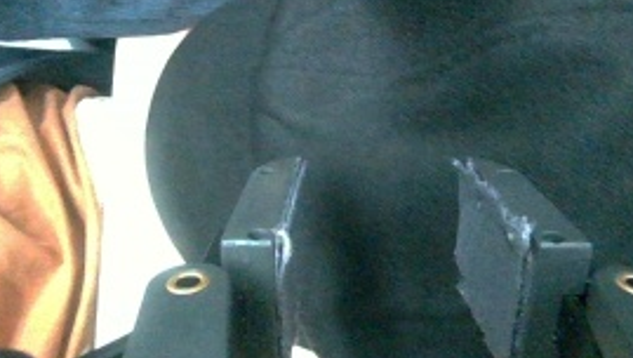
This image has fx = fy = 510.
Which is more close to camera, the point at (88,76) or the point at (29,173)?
The point at (29,173).
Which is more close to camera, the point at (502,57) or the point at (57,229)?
The point at (502,57).
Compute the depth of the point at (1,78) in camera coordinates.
~386 mm.
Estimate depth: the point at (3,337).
~338 mm.
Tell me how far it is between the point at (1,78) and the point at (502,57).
~382 mm.
